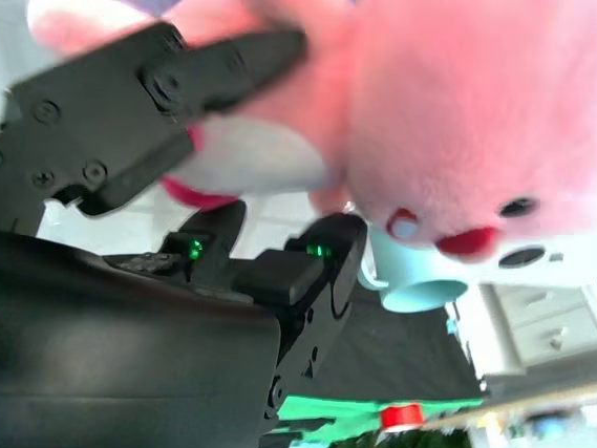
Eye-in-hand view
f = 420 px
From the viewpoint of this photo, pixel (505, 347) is 187 cm away.
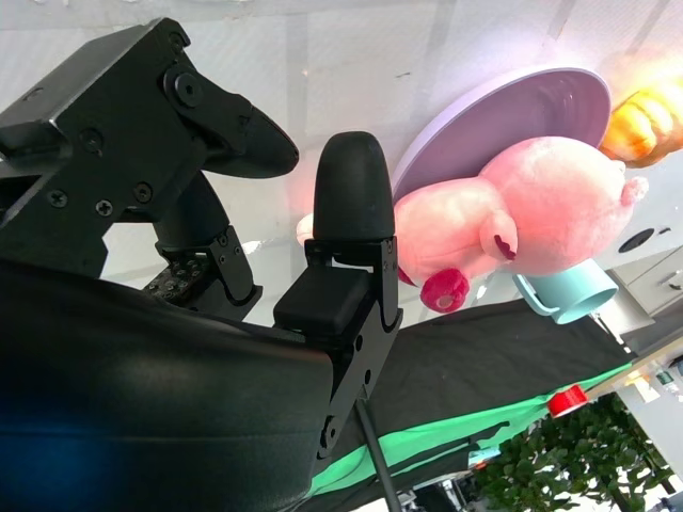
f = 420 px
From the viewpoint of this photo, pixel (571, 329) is 107 cm away.
